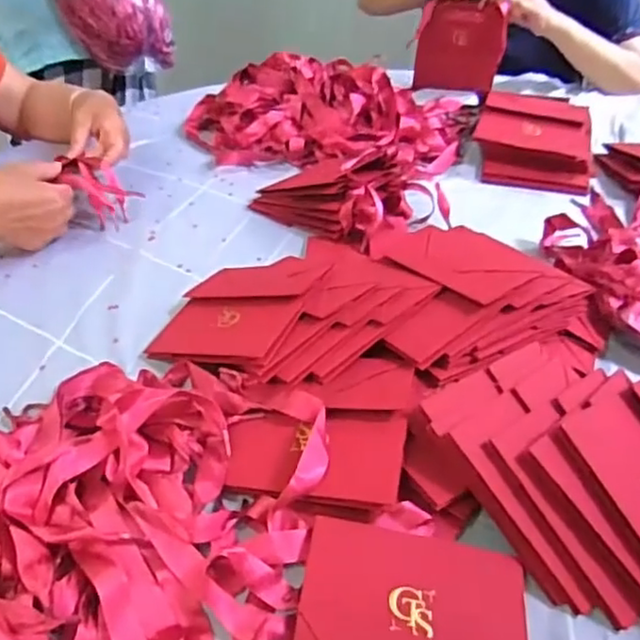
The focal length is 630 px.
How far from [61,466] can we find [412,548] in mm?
246

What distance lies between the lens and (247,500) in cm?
45.5

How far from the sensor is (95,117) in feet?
2.646

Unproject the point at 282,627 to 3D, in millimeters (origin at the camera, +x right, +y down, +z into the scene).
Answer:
(-23, 190, 382)

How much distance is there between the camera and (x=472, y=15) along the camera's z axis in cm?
109.4

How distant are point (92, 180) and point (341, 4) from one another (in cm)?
139.8

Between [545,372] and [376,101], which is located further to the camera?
[376,101]

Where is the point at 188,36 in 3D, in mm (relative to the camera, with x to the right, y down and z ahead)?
(-399, -852, 1922)

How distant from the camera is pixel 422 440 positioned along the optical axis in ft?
1.517

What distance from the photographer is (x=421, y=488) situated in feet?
1.458

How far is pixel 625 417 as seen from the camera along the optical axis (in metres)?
0.457

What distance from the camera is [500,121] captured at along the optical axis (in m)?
0.912

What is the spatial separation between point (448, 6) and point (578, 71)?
291 mm

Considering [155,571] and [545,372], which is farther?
[545,372]

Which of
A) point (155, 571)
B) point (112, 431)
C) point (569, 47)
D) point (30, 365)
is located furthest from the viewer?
point (569, 47)

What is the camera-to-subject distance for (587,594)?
404mm

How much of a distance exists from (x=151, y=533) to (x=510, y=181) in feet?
2.316

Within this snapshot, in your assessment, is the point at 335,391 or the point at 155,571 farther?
the point at 335,391

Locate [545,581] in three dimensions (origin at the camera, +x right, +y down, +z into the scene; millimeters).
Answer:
(145, 169, 410)

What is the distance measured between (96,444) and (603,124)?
0.970 metres

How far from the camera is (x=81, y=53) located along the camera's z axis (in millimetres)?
1334

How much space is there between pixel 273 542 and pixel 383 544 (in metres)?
0.073

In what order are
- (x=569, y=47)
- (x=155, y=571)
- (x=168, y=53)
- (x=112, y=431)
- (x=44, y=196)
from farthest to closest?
(x=168, y=53)
(x=569, y=47)
(x=44, y=196)
(x=112, y=431)
(x=155, y=571)
